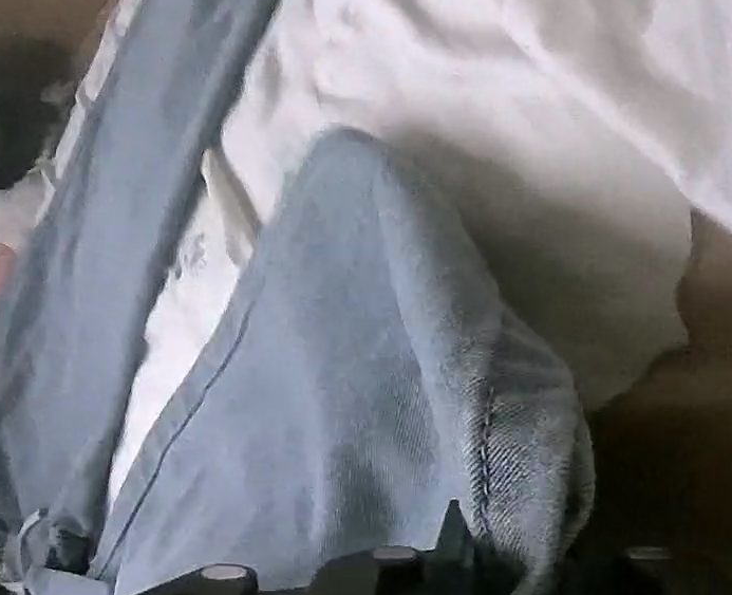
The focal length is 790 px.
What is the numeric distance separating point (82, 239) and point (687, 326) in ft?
1.80

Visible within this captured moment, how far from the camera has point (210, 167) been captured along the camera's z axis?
402mm

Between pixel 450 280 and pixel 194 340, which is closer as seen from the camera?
pixel 450 280

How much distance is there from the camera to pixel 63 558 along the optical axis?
1.927 ft

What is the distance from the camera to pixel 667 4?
171 millimetres

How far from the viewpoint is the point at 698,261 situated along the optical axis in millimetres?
168

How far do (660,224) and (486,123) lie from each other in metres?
0.07

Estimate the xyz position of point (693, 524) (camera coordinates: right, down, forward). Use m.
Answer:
(0.075, 0.053, 0.166)

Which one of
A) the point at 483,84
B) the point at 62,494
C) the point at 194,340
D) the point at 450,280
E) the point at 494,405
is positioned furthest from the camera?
the point at 62,494

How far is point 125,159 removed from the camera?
1.743ft

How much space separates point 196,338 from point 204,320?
0.046 ft

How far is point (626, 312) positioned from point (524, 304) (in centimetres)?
3.4

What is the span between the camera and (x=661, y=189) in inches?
6.91

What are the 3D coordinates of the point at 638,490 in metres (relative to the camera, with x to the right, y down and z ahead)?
(0.066, 0.047, 0.180)

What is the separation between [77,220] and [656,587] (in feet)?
2.07

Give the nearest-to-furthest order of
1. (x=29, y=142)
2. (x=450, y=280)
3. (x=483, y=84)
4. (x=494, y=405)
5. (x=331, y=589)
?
(x=331, y=589)
(x=494, y=405)
(x=450, y=280)
(x=483, y=84)
(x=29, y=142)

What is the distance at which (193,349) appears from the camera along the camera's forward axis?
1.375ft

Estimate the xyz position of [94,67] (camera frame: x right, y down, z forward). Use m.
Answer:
(-0.250, -0.205, 0.660)

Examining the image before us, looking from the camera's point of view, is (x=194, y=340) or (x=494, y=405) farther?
(x=194, y=340)

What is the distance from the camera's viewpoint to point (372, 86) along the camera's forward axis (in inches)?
11.29

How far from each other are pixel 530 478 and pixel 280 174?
0.796ft

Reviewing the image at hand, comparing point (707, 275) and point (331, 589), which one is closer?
point (331, 589)

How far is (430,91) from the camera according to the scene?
0.26 meters
